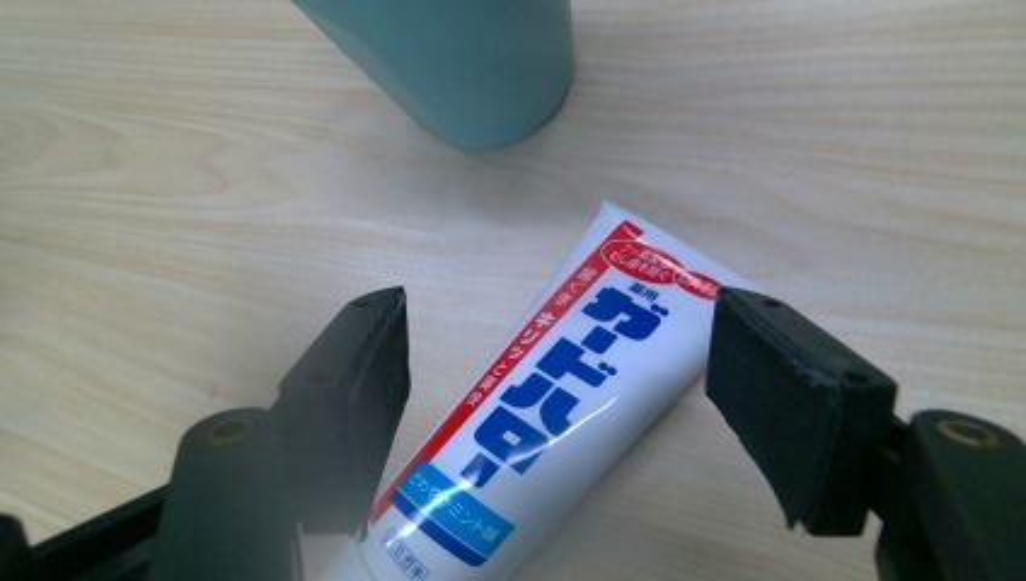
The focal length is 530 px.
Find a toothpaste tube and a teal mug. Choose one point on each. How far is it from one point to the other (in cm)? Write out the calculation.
Toothpaste tube: at (601, 359), depth ≈ 14.9 cm
Teal mug: at (468, 59), depth ≈ 15.2 cm
Difference across the image ≈ 9.5 cm
Depth difference = 15.2 - 14.9 = 0.3 cm
Straight-line distance = sqrt(difference across the image^2 + depth difference^2) = sqrt(9.5^2 + 0.3^2) = 9.5 cm
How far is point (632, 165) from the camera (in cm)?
19.0
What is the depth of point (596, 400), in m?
0.145
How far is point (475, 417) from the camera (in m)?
0.148
